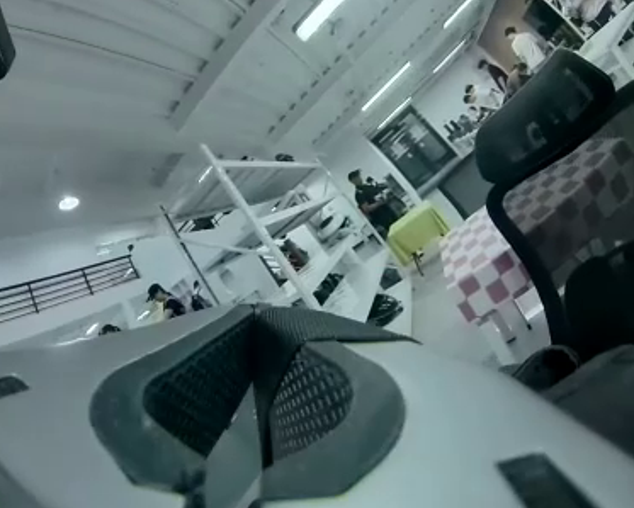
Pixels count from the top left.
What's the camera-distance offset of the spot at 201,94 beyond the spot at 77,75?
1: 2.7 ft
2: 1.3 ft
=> 1: 2.7 ft
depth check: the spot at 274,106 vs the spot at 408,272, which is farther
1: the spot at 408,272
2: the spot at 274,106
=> 1: the spot at 408,272
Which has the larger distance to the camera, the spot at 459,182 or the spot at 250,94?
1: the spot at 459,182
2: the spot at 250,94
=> 2: the spot at 250,94
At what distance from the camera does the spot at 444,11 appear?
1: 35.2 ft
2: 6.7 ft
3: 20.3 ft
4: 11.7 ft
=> 4: 11.7 ft
